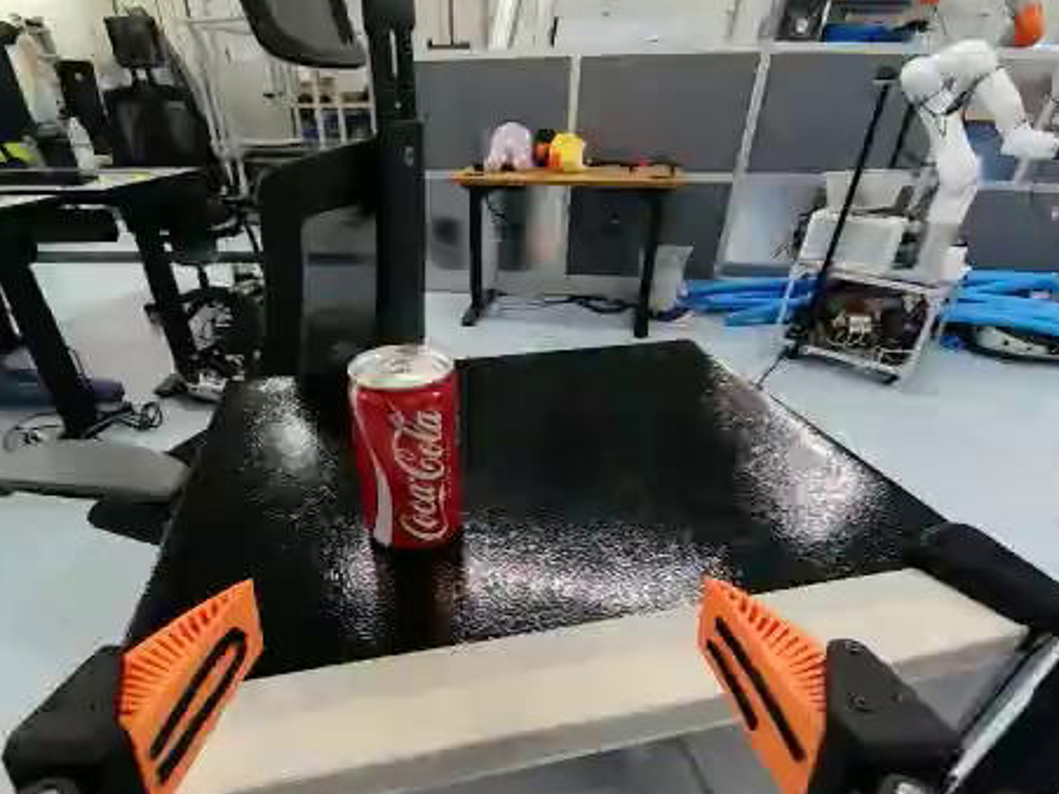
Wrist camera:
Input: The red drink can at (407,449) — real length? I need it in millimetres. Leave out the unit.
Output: 113
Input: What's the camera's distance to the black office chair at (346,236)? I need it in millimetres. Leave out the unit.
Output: 671
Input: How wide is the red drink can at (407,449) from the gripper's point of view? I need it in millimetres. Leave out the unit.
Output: 55
